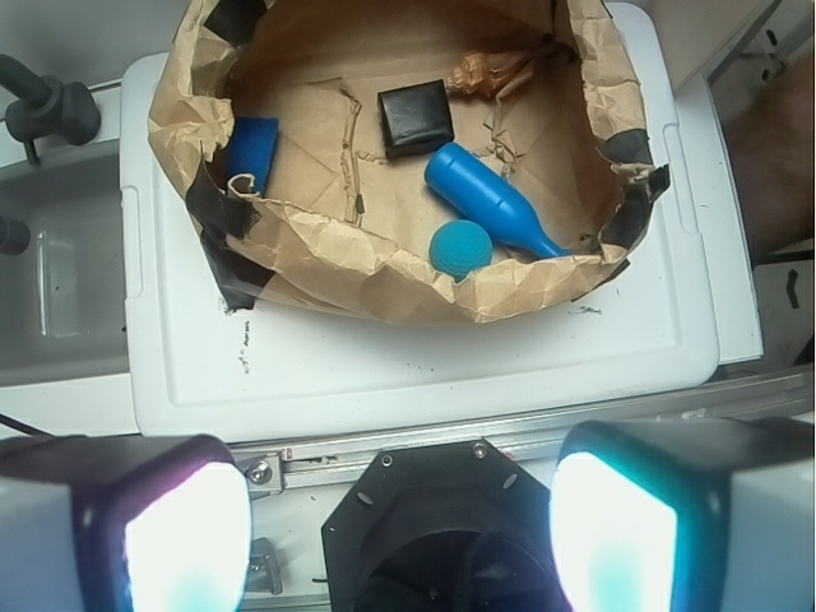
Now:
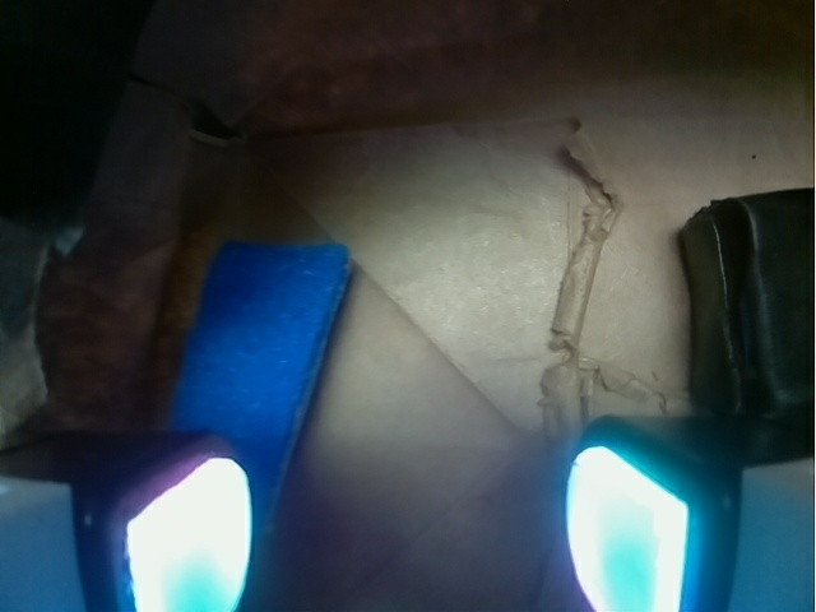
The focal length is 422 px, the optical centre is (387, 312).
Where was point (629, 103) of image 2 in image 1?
[360, 74]
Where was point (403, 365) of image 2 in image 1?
[296, 160]
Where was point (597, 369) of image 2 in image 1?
[357, 152]
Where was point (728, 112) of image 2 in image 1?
[392, 73]
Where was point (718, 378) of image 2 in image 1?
[385, 145]
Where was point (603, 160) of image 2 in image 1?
[353, 92]
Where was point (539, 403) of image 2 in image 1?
[340, 165]
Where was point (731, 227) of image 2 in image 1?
[380, 102]
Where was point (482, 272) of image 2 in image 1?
[319, 129]
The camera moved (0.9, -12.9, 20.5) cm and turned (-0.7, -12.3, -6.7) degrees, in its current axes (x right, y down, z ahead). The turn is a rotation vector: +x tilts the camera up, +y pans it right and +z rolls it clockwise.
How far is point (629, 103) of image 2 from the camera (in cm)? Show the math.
Same point in image 1: (360, 74)
Lens distortion: too large to triangulate
Depth ≈ 9.6 cm
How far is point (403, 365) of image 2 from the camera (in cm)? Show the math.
Same point in image 1: (296, 160)
Lens distortion: small
Corrected for the turn = (296, 160) rotated by (0.7, 12.3, 6.7) degrees = (406, 153)
Shift in y = 153 − 365 = -212 px
Pixels from centre = 153 − 312 = -159 px
Depth = (focal length × move down − pixels from centre × move ahead) ÷ shift = (422 × (-12.9) − (-159) × 20.5) ÷ (-212) = (-5443.8 − (-3259.5)) ÷ (-212) = -2184.3 ÷ (-212) = 10.3 cm
